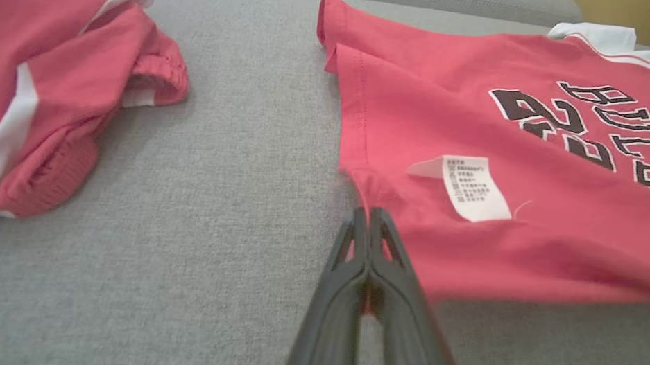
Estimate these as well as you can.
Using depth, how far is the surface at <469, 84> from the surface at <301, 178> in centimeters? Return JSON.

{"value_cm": 17}

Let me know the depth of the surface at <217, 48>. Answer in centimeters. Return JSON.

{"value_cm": 29}

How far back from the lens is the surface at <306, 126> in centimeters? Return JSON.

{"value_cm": 24}

